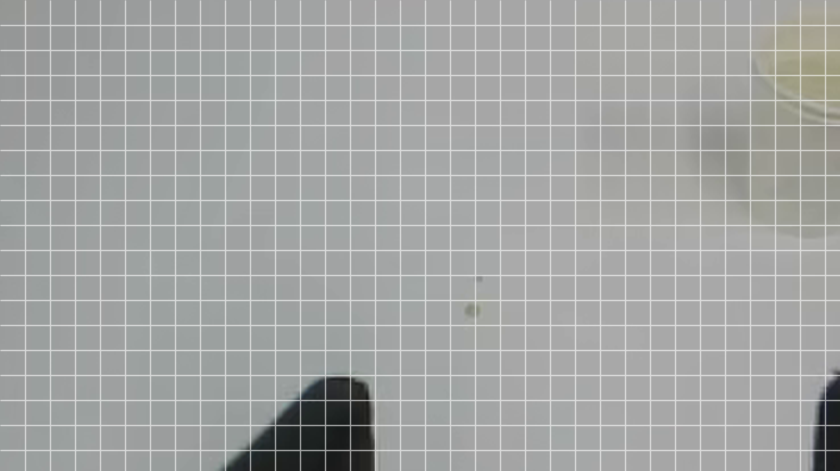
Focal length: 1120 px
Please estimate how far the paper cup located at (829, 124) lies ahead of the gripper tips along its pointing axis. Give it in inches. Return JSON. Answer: {"result_in": 13.3}
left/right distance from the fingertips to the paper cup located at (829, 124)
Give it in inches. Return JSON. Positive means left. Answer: {"left_in": -4.0}
